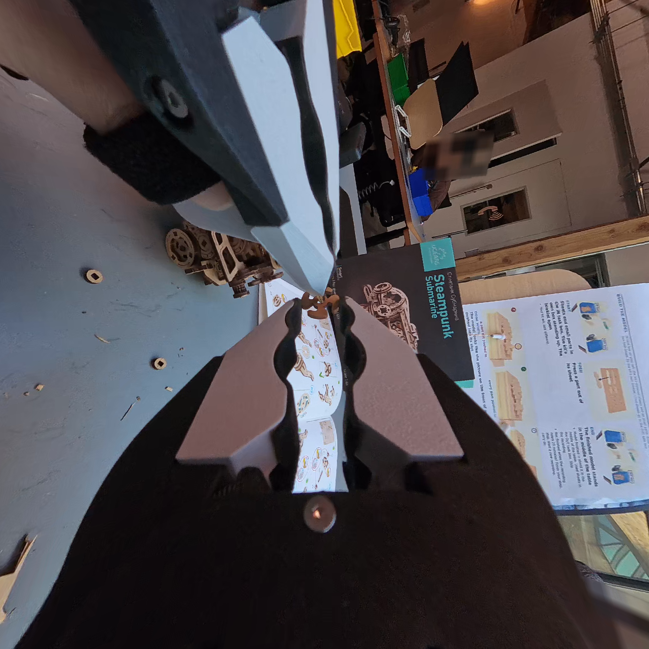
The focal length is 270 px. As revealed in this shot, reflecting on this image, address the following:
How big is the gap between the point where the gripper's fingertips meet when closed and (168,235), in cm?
11.9

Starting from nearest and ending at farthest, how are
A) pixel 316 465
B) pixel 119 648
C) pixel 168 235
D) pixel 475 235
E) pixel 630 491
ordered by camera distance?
pixel 119 648 → pixel 168 235 → pixel 316 465 → pixel 630 491 → pixel 475 235

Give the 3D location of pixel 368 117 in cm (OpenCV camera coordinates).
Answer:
(31.8, -149.0, 196.2)

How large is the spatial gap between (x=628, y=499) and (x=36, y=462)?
2.000 ft

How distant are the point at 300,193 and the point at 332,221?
0.106ft

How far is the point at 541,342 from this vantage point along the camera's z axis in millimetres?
391

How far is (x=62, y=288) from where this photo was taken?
5.42 inches

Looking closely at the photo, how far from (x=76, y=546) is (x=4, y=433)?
10.9cm

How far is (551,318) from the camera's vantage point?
1.283ft

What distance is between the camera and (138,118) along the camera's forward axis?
66 mm

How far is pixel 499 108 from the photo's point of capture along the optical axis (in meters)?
3.89

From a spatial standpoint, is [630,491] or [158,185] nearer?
[158,185]

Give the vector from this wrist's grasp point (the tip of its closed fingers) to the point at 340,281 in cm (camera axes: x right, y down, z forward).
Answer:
(2.4, -4.9, 23.7)

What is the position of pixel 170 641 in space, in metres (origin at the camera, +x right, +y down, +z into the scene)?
(-0.021, 0.043, 0.037)

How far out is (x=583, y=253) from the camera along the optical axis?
2.15 m

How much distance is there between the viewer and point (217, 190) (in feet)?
0.28

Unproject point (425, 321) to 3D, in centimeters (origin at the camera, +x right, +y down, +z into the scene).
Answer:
(13.4, -0.3, 36.1)

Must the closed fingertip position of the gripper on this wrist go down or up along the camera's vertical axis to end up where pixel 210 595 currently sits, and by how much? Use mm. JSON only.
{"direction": "down", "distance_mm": 54}

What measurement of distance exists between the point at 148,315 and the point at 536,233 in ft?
16.08

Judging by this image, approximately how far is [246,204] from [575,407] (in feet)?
1.64

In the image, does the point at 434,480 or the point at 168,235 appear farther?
the point at 168,235

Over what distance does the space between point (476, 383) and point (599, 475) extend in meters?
0.19

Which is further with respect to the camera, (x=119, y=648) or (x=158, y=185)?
(x=158, y=185)

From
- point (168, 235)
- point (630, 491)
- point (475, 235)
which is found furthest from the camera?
point (475, 235)

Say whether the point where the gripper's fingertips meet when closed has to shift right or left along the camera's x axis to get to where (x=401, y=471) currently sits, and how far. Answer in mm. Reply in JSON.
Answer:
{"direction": "right", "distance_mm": 19}

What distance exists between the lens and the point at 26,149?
134mm

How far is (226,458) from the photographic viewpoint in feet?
0.21
